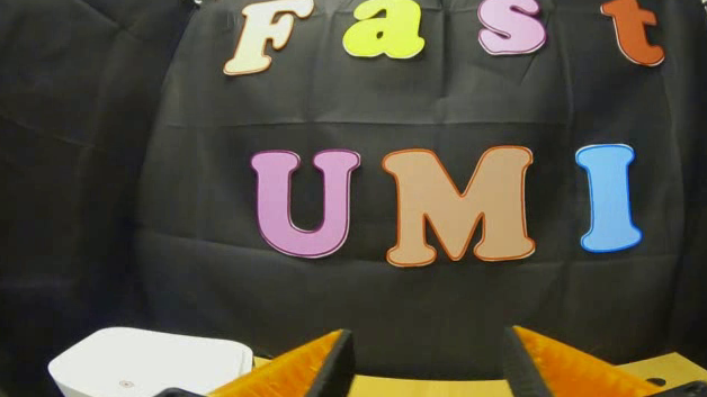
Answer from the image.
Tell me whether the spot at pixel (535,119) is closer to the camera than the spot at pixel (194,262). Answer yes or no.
Yes
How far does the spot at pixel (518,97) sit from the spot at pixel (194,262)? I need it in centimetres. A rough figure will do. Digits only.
99
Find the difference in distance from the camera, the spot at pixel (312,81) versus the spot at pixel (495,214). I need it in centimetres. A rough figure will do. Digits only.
18
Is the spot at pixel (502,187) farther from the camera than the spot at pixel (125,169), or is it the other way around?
spot at pixel (125,169)
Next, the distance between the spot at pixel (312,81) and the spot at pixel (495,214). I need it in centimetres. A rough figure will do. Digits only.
61
